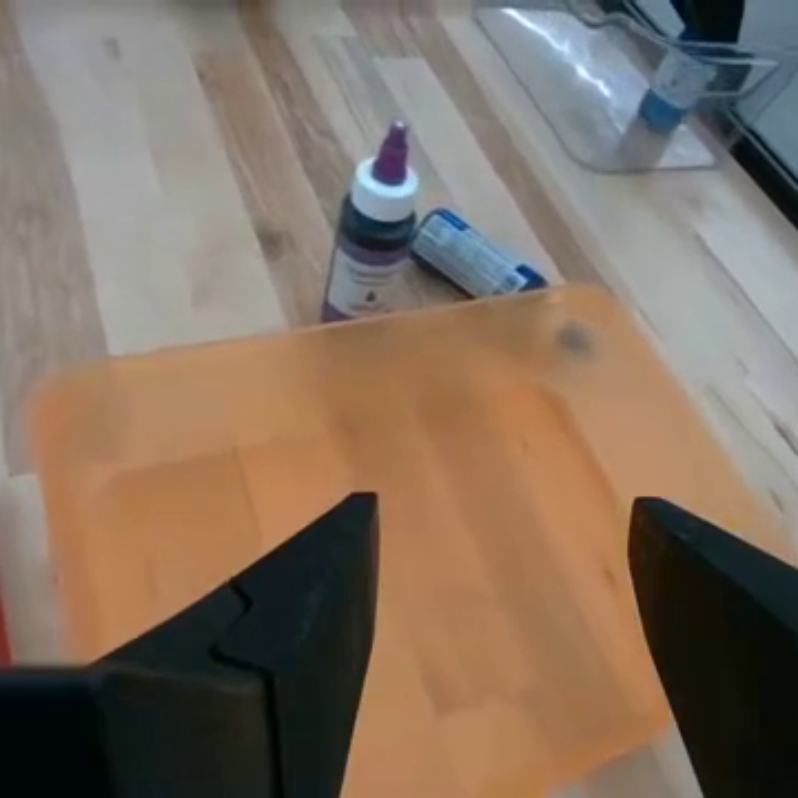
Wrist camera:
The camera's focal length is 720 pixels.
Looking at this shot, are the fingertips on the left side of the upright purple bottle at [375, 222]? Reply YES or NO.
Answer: NO.
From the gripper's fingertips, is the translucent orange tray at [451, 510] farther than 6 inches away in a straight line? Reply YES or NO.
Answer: YES.
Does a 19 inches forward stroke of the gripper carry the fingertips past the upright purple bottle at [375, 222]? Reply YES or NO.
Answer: YES.
